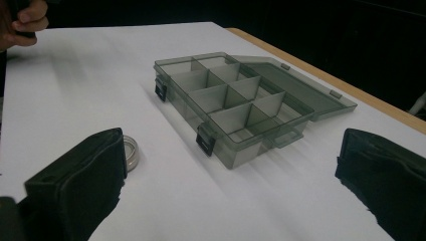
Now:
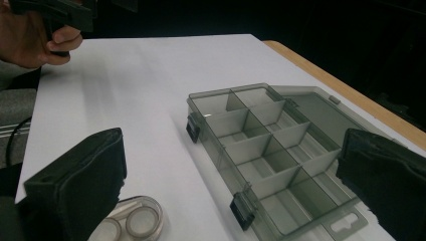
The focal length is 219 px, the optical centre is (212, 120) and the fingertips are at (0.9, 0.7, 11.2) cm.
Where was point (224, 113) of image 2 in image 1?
[187, 73]
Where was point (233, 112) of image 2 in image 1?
[195, 72]
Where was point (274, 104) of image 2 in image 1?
[231, 67]
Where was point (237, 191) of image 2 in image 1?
[199, 124]
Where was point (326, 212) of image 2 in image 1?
[270, 128]
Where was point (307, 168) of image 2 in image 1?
[259, 108]
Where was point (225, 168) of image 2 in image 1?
[191, 116]
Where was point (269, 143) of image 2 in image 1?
[227, 93]
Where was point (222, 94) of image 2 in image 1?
[185, 62]
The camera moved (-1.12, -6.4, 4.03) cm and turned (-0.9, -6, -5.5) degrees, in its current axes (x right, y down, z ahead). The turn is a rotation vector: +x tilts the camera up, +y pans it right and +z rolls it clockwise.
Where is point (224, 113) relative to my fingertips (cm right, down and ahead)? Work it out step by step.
Same point in image 1: (187, 73)
Lens distortion: small
With the camera's turn undone = (187, 73) rotated by (0.9, 6, 5.5) degrees = (215, 69)
Parallax in y = 69 − 113 = -44 px
Pixels from centre = 69 − 120 = -51 px
Depth = (focal length × move down − pixels from centre × move ahead) / parallax = (219 × (-6.4) − (-51) × 4.03) / (-44) = (-1401.6 − (-205.53)) / (-44) = -1196.07 / (-44) = 27.2 cm
Right of the camera = (x − centre x) × depth / focal length = (224 − 212) × 27.2 / 219 = 1.5 cm
Down from the camera = (y − centre y) × depth / focal length = (113 − 120) × 27.2 / 219 = -0.9 cm
Offset = (right, down, depth) − fingertips = (1.5, -0.9, 27.2) − (0.9, 0.7, 11.2) = (0.6, -1.6, 16.0) cm
If I closed now, would that point be between the fingertips? no
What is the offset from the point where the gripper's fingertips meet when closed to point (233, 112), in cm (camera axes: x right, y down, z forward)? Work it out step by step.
Same point in image 1: (195, 72)
Lens distortion: small
With the camera's turn undone = (195, 72) rotated by (0.9, 6, 5.5) degrees = (223, 68)
Parallax in y = 68 − 112 = -44 px
Pixels from centre = 68 − 120 = -52 px
Depth = (focal length × move down − pixels from centre × move ahead) / parallax = (219 × (-6.4) − (-52) × 4.03) / (-44) = (-1401.6 − (-209.56)) / (-44) = -1192.04 / (-44) = 27.1 cm
Right of the camera = (x − centre x) × depth / focal length = (233 − 212) × 27.1 / 219 = 2.6 cm
Down from the camera = (y − centre y) × depth / focal length = (112 − 120) × 27.1 / 219 = -1.0 cm
Offset = (right, down, depth) − fingertips = (2.6, -1.0, 27.1) − (0.9, 0.7, 11.2) = (1.7, -1.7, 15.9) cm
If I closed now, would that point be between the fingertips? no
